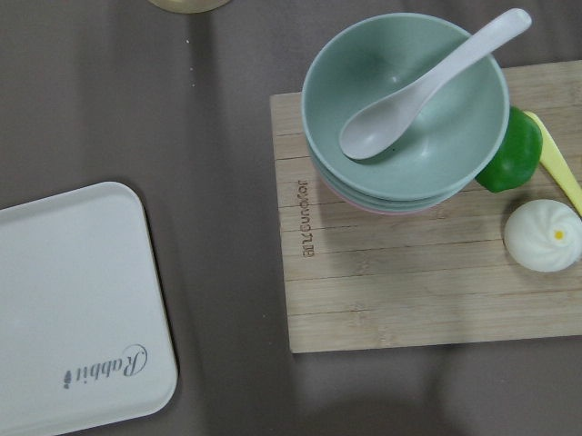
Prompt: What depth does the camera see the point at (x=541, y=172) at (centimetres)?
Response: 36.2

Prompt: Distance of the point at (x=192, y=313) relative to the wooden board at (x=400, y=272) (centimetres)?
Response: 19.4

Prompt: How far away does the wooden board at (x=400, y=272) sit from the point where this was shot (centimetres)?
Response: 36.6

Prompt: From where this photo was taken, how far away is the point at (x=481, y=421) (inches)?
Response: 14.0

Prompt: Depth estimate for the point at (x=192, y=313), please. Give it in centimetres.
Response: 39.2

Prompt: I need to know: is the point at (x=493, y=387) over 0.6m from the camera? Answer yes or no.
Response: no

